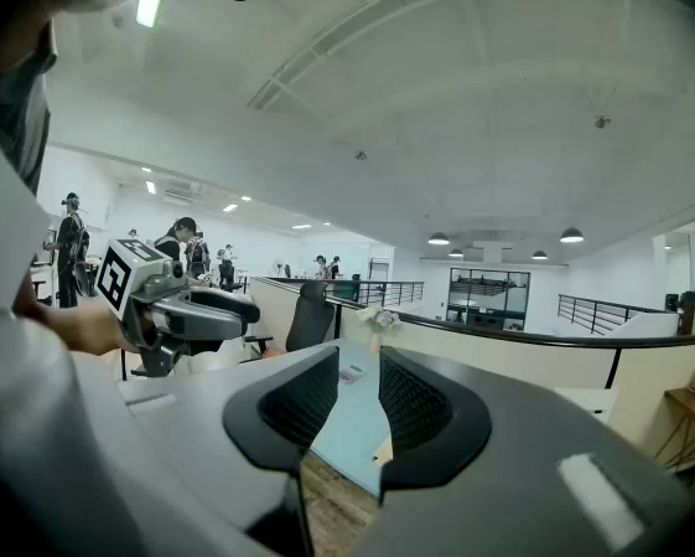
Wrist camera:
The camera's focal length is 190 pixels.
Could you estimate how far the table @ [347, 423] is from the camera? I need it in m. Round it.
0.6
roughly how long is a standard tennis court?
A standard tennis court is about 23.8 metres (78 feet) long.
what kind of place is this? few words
Large open-plan indoor workspace
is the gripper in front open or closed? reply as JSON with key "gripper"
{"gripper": "open"}
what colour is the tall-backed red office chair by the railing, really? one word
Black
